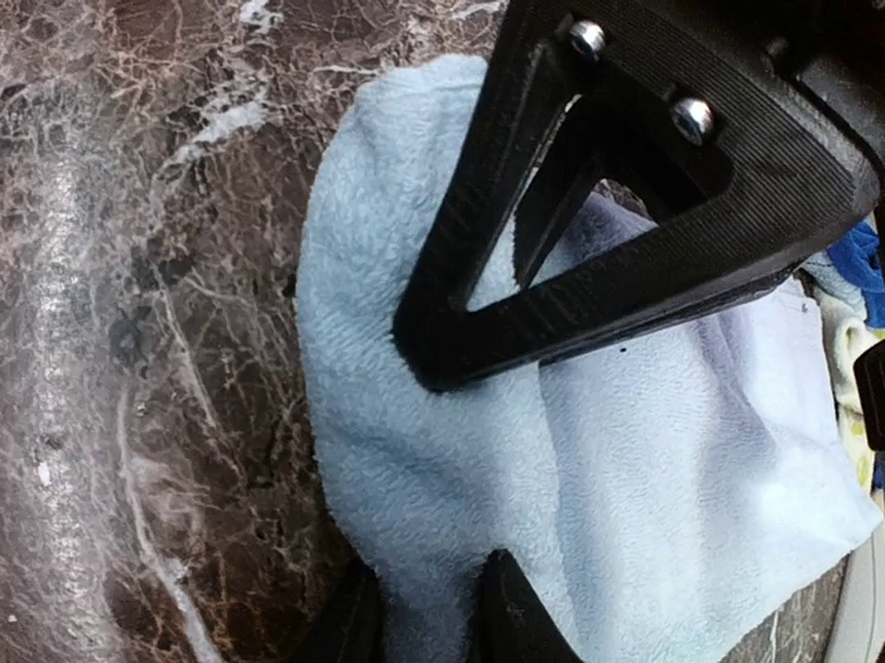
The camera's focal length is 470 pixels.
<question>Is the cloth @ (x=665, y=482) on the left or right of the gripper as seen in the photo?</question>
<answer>right</answer>
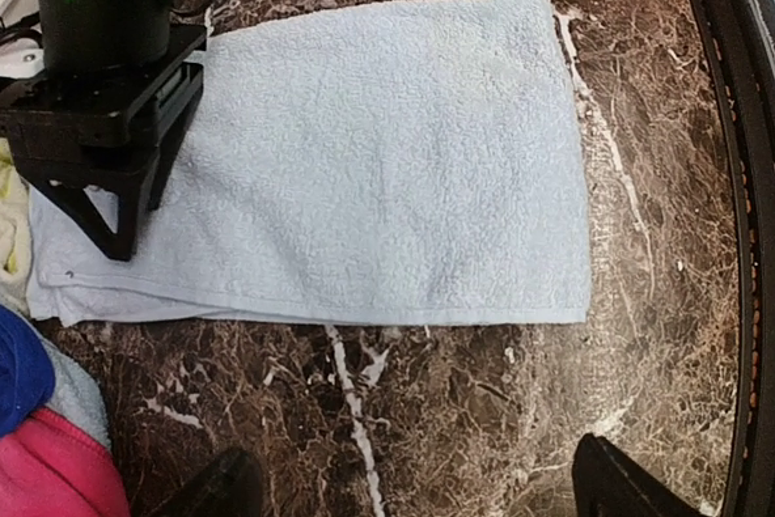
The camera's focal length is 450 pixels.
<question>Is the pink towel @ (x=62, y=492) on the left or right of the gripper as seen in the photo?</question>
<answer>left</answer>
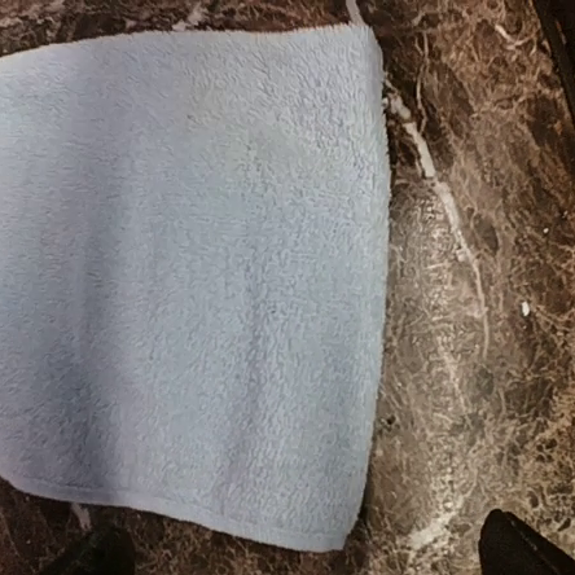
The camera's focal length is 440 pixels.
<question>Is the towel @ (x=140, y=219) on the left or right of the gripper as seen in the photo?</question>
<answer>left</answer>
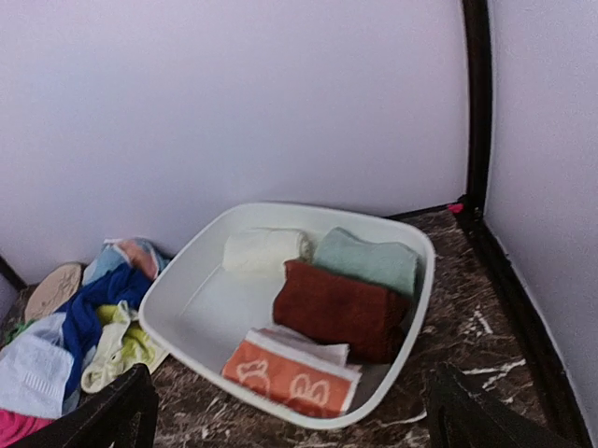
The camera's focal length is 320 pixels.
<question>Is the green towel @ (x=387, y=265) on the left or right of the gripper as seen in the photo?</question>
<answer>right</answer>
